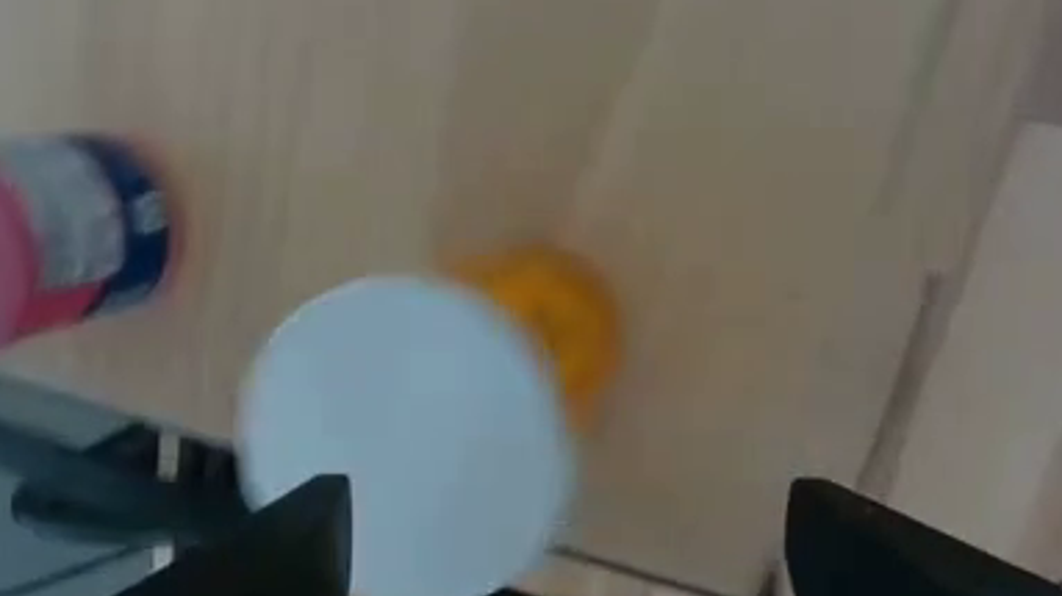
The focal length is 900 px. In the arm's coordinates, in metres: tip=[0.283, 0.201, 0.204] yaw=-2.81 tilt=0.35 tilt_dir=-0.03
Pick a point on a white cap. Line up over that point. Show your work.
White cap: pixel (397, 397)
Spot straight below the gripper: (676, 392)
Error right in the image: about -0.025 m
Error up in the image: about 0.014 m
Image right, in the arm's axes = (cos(yaw), sin(yaw)) = (cos(-2.81), sin(-2.81)) = (-0.946, -0.326)
Image up, in the arm's axes = (-sin(yaw), cos(yaw)) = (0.326, -0.946)
Move = error right * image right + error up * image up = -0.025 * (-0.946, -0.326) + 0.014 * (0.326, -0.946) = (0.028, -0.005) m
New position = tip + move = (0.283, 0.201) + (0.028, -0.005) = (0.311, 0.196) m
Length of the move = sqrt(0.028^2 + (-0.005)^2) = 0.028 m
Lined up before the move (within 0.02 m)? 0.028 >= 0.02, so no
